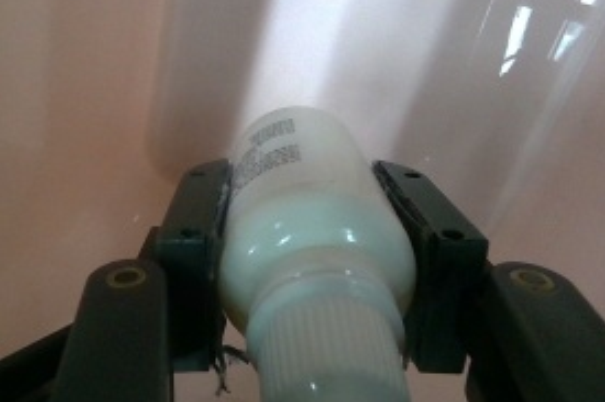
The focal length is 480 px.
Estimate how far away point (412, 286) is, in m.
0.078
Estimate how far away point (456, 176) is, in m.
0.185
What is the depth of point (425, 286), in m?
0.078
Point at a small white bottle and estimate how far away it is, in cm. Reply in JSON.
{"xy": [315, 284], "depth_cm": 6.8}
